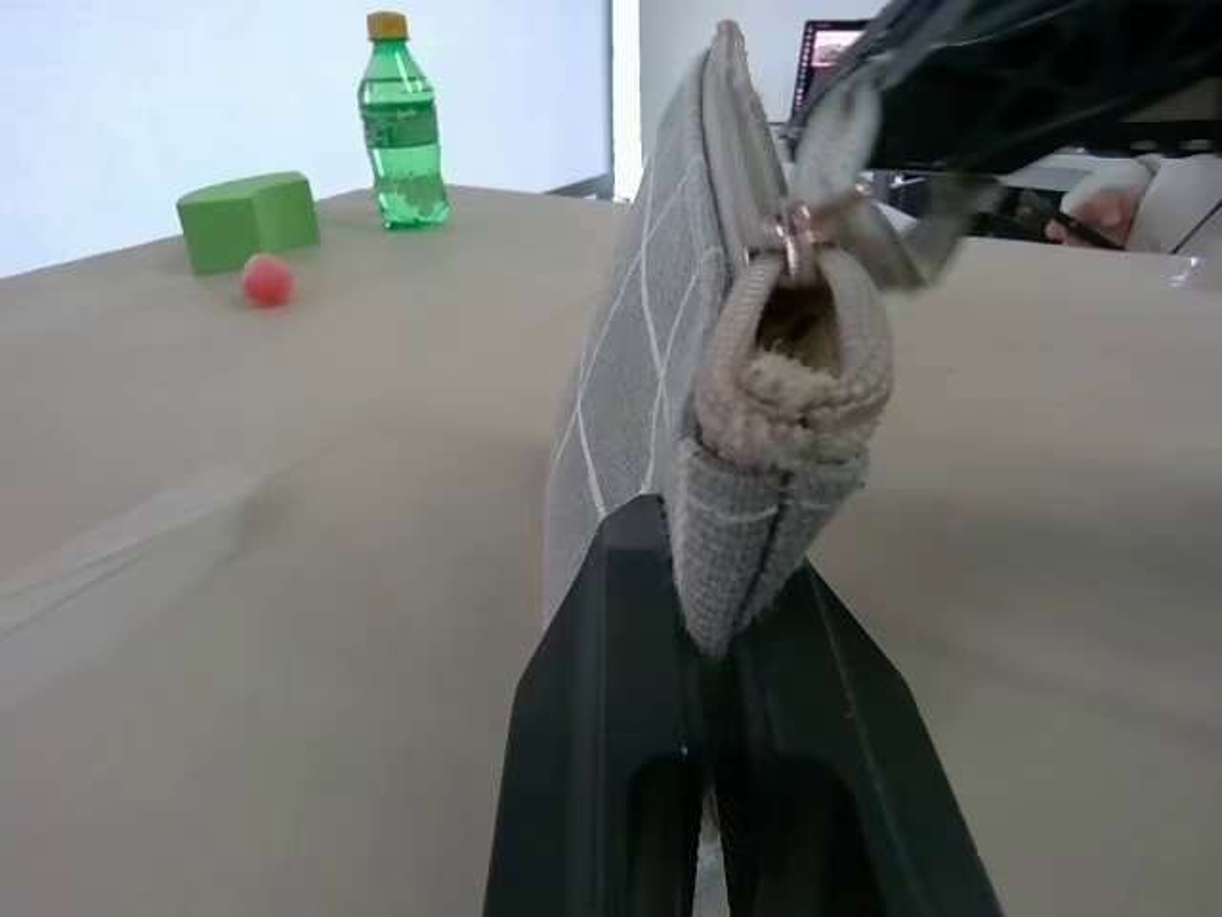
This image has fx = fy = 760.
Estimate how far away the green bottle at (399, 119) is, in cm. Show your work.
True size: about 6.1 cm
Edges: (363, 126), (436, 114)
Apparent size = sqrt((436 - 363)^2 + (126 - 114)^2) = 74 px
Depth = focal length * true size / apparent size = 760 * 6.1 / 74 = 62.6 cm
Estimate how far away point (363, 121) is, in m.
0.62
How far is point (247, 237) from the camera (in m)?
0.56
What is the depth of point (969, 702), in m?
0.18
